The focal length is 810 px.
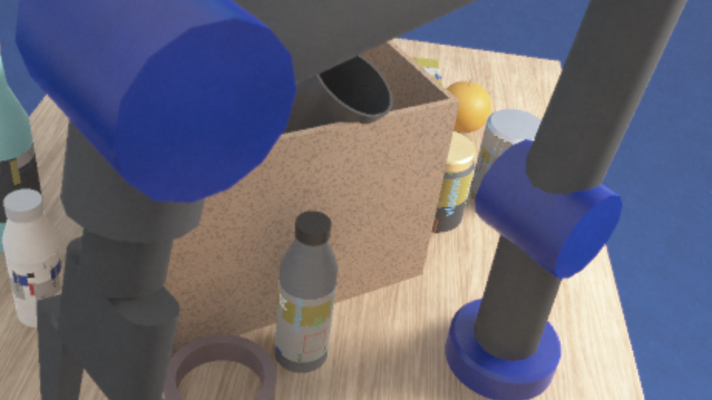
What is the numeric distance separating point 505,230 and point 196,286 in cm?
27.1

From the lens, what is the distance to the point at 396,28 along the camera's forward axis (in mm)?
385

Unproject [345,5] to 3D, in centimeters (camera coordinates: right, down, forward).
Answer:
(-0.5, -8.6, 35.5)

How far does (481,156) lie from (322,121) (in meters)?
0.311

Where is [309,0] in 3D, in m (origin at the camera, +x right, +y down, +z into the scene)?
(-0.020, -0.086, 0.347)

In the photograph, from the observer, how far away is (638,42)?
56.0 cm

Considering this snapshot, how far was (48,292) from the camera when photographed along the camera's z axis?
0.742 m

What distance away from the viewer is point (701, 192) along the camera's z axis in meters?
2.262

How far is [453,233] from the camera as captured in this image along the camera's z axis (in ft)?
3.053

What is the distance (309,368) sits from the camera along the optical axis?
75.0 centimetres

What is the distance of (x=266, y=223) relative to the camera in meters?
0.706

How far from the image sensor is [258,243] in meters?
0.717

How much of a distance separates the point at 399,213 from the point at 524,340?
6.69 inches

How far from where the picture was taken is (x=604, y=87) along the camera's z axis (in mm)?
580

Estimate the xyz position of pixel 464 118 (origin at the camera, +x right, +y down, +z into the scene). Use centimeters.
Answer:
(14.3, -10.8, 106.0)
